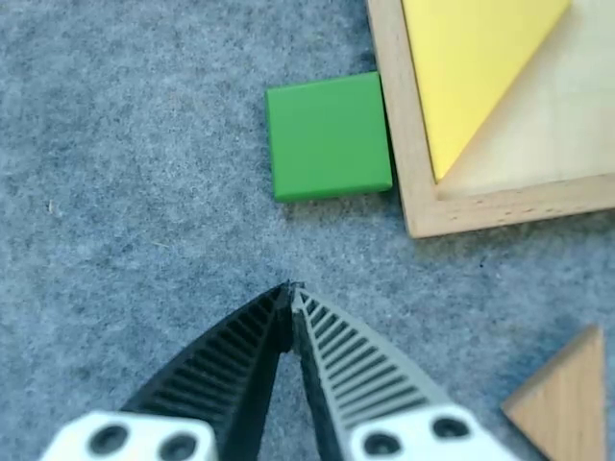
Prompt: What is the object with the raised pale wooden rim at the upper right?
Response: A wooden tray

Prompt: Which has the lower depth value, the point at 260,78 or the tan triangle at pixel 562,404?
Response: tan triangle at pixel 562,404

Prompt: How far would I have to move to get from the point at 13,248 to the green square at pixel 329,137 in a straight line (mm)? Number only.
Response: 110

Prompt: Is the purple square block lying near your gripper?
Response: There is a square block ahead of your gripper, but it is green, not purple.

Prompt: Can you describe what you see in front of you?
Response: A green square block lies on a mottled grey-blue surface, right beside a light wooden tray holding a yellow piece. A tan wooden piece with a pointed top sits at the lower right. My gripper's two ribbed fingers reach in from the bottom, with their tips together.

